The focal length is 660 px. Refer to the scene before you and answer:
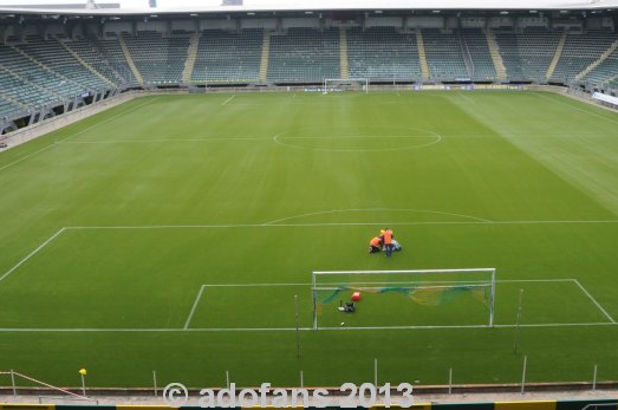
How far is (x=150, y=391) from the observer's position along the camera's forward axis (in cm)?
1439

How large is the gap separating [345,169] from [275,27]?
157ft

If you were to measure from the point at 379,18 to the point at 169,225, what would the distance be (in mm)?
56840

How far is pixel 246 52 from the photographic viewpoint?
73055 millimetres

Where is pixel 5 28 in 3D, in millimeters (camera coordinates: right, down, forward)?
(-27292, -15849, 59134)

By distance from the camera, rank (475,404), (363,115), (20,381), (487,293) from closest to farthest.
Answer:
(475,404), (20,381), (487,293), (363,115)

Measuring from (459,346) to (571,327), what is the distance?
3.11 m

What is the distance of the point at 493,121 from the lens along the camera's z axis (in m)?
46.2

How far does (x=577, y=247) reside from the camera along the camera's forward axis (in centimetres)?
2174

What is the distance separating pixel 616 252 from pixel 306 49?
5636cm

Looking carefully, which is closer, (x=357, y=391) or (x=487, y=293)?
(x=357, y=391)

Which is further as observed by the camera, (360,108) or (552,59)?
(552,59)

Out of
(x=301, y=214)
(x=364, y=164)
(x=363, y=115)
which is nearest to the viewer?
(x=301, y=214)

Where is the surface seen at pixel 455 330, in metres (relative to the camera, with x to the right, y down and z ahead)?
(3.77, 3.21, 16.94)

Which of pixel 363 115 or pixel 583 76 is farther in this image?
pixel 583 76

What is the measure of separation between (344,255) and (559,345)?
7484 mm

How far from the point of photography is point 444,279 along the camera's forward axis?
62.7ft

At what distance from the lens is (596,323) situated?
16.9m

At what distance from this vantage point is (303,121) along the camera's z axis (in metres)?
47.2

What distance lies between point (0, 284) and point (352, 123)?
29.7 meters

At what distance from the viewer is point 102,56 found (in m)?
69.9

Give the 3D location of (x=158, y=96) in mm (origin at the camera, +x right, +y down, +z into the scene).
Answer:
(-14808, -10755, 64866)

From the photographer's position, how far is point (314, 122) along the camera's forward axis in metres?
46.6
